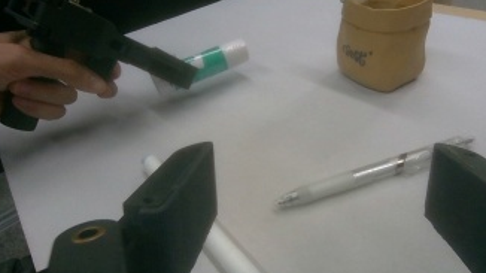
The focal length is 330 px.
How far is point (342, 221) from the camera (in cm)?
19.8
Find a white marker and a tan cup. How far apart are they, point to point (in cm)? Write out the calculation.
White marker: at (240, 272), depth ≈ 17.1 cm
Tan cup: at (380, 57), depth ≈ 28.1 cm
Gap in the image plane ≈ 17.6 cm
Depth gap = 28.1 - 17.1 = 11.0 cm
Total distance = sqrt(gap in the image plane^2 + depth gap^2) = sqrt(17.6^2 + 11.0^2) = 20.8 cm
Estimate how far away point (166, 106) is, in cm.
32.4
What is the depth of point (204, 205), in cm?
8.8
